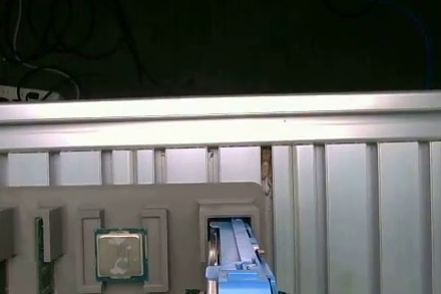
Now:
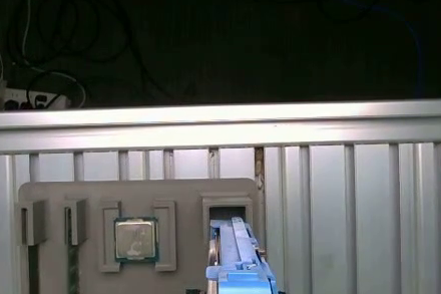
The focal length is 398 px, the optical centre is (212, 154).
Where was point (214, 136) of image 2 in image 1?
[214, 133]
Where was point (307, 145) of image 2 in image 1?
[322, 144]
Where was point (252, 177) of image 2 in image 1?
[257, 181]
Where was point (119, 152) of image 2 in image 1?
[102, 151]
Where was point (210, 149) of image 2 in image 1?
[209, 148]
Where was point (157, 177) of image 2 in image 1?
[147, 181]
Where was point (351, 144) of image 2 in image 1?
[374, 143]
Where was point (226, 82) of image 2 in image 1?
[226, 79]
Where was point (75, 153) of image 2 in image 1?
[51, 152]
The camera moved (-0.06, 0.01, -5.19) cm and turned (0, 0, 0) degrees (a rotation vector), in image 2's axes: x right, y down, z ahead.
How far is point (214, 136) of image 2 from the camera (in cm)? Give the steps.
In image 1: (214, 133)
Lens distortion: small
With the camera's turn undone = (214, 133) rotated by (0, 0, 0) degrees = (214, 133)
Shift in y = 133 - 136 = -3 px, too small to triangulate
Depth by eye: about 35.2 cm
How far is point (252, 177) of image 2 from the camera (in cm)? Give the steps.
In image 1: (257, 181)
Lens distortion: small
With the camera's turn undone = (257, 181) rotated by (0, 0, 0) degrees = (257, 181)
Shift in x = 257 - 252 = 5 px, too small to triangulate
Depth by eye: about 35.1 cm
